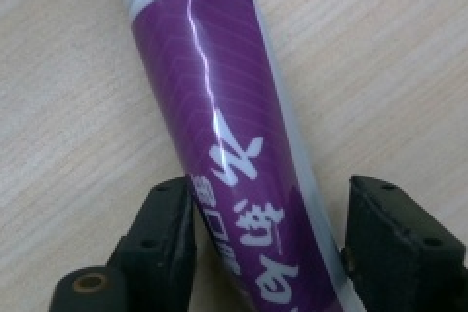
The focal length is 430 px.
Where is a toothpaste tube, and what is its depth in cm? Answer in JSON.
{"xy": [194, 14], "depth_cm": 7.2}
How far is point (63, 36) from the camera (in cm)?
10.8
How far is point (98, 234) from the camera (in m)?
0.11
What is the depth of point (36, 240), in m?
0.11
